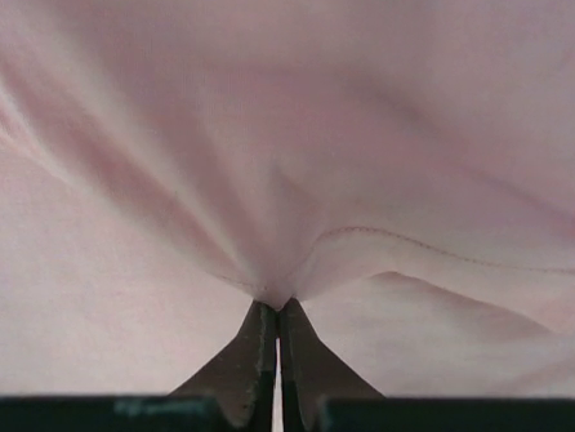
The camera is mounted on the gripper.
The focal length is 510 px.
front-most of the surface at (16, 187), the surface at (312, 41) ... surface at (312, 41)
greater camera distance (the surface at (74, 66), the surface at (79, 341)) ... surface at (79, 341)
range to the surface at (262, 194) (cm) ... 14.9
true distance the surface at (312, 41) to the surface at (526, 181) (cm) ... 7.3
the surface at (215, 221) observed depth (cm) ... 15.3
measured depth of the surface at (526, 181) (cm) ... 14.6
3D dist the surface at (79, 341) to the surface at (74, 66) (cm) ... 10.8
